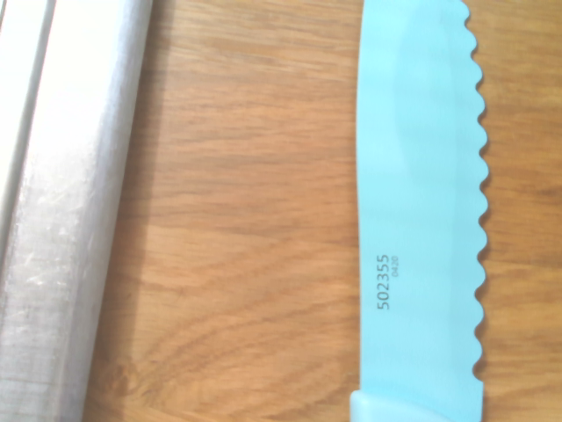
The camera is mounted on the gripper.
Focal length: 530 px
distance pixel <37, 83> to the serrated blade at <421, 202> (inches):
4.4
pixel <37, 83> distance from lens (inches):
5.8
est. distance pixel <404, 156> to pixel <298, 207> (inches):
1.3
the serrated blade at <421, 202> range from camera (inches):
5.9
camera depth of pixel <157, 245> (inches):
5.9
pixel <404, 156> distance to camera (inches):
6.0
